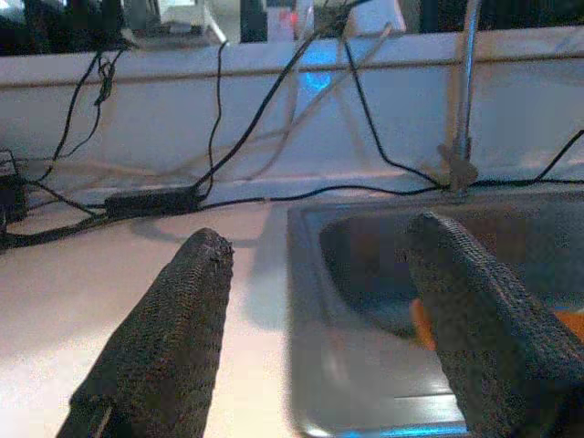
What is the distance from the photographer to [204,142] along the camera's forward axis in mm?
559

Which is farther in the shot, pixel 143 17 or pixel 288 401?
pixel 143 17

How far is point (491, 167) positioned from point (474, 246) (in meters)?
0.607

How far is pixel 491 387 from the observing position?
2.53 inches

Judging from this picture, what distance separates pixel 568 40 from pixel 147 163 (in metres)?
0.658

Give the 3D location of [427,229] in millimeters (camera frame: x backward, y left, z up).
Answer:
(-95, -35, -3)

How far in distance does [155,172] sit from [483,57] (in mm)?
524

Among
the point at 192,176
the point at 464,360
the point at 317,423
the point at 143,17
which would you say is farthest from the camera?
the point at 192,176

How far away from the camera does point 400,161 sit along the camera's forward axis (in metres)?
0.588

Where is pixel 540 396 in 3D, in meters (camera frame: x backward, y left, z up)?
(-0.054, -0.037, -0.026)

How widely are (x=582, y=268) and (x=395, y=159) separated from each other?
1.018 feet

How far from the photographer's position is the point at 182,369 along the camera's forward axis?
65 mm

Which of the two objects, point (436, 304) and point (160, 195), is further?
point (160, 195)

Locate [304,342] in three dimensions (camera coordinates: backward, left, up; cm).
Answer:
(-21.9, -0.6, -7.3)

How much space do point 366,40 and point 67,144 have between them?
0.470 m

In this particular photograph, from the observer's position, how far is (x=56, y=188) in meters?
0.566

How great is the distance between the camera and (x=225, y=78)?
531 millimetres

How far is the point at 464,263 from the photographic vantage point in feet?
0.250

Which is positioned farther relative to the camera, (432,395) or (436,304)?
(432,395)

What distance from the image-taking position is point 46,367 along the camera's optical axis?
218 millimetres

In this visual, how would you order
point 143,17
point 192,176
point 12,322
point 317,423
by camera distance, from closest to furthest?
point 317,423, point 12,322, point 143,17, point 192,176

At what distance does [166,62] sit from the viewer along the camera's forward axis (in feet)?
1.708

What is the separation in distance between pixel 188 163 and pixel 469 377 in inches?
21.54
